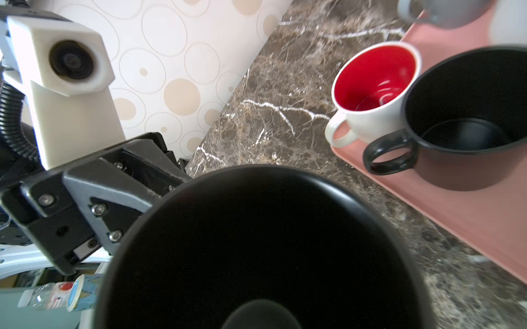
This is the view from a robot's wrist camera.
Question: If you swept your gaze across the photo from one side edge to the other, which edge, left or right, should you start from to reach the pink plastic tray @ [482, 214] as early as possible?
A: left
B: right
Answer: B: right

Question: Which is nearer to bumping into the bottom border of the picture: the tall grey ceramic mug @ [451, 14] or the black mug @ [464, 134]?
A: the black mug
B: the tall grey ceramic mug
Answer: A: the black mug

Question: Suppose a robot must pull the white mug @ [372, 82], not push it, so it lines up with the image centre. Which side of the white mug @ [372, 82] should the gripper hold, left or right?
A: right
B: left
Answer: B: left

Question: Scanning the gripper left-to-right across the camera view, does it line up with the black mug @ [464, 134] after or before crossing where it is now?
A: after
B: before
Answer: A: after

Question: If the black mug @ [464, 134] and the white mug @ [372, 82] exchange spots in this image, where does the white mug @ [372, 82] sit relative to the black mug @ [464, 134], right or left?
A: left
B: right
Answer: B: right

